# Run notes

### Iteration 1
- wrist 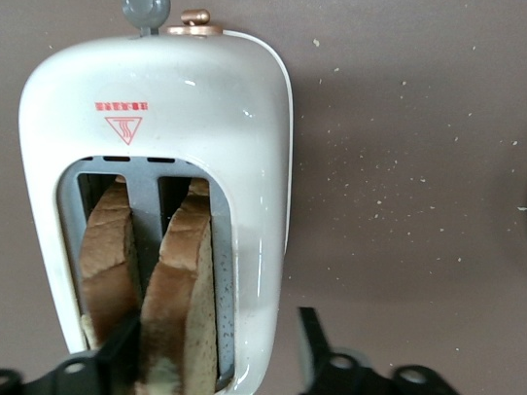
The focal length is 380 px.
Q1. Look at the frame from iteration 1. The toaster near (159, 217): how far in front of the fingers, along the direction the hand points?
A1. around 2.6 centimetres


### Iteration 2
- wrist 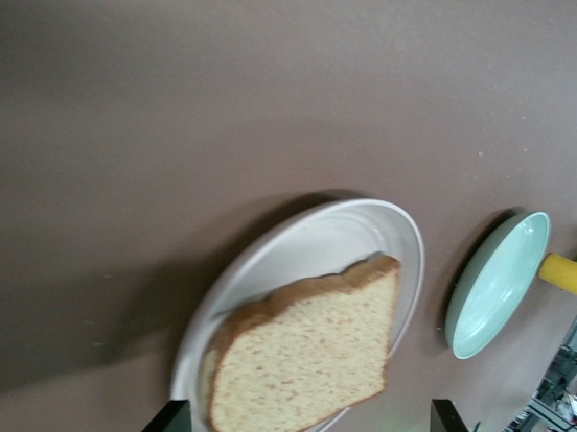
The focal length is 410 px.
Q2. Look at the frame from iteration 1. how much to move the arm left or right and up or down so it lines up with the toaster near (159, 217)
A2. left: 3.2 centimetres / up: 4.2 centimetres

